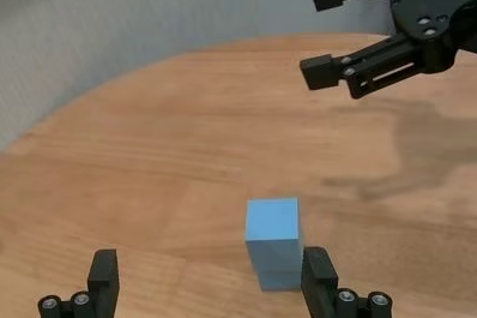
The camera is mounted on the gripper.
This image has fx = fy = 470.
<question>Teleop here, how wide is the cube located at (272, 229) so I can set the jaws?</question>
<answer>Approximately 3.0 cm.</answer>
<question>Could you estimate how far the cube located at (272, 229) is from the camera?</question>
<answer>Approximately 26.5 cm.</answer>
